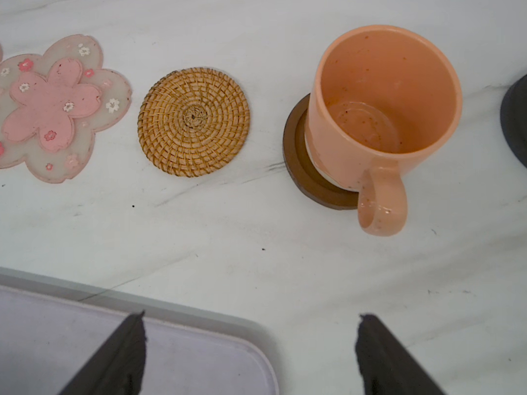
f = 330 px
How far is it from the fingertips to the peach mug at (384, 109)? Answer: 236 millimeters
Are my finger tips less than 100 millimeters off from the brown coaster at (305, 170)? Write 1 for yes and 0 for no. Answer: 0
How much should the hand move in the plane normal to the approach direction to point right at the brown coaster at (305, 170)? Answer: right: 45 millimeters; down: 52 millimeters
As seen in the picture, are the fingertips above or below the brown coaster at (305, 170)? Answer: below
